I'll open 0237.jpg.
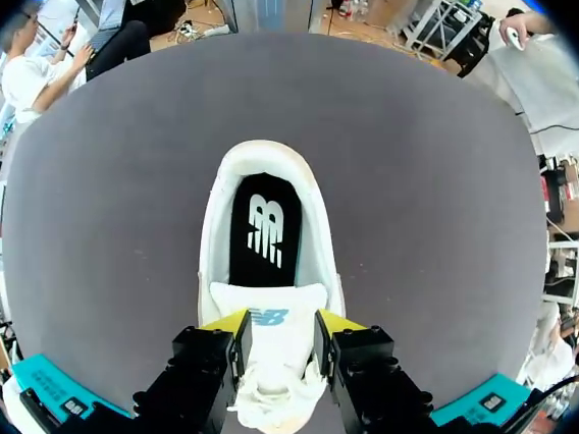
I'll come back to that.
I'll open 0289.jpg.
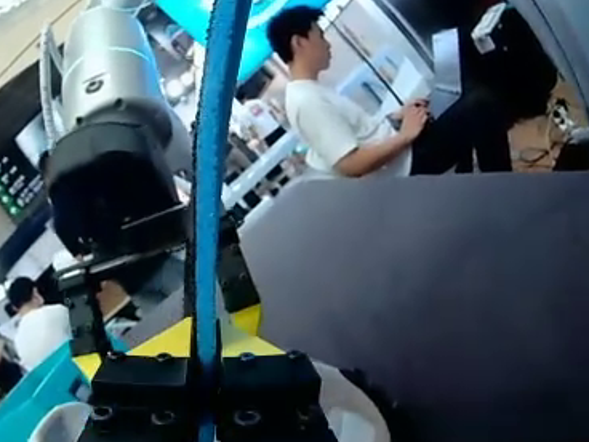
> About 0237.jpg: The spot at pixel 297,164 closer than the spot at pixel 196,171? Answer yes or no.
Yes
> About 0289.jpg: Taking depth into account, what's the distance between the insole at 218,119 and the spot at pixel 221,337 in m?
That's roughly 0.066 meters.
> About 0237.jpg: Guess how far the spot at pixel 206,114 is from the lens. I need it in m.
I'd say 0.231 meters.
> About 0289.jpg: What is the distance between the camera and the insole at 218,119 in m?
Roughly 0.069 meters.
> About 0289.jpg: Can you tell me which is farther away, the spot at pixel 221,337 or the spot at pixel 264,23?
The spot at pixel 264,23 is more distant.
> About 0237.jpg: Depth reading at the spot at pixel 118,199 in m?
Maybe 0.214 meters.
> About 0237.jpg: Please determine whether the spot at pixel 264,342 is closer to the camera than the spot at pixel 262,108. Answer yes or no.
Yes
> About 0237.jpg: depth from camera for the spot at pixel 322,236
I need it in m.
I'd say 0.132 meters.
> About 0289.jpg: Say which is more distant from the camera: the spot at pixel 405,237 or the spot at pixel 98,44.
The spot at pixel 405,237 is the farther one.
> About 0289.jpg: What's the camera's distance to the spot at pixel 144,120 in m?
Approximately 0.237 meters.
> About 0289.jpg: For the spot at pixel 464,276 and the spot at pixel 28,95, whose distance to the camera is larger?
My answer is the spot at pixel 28,95.
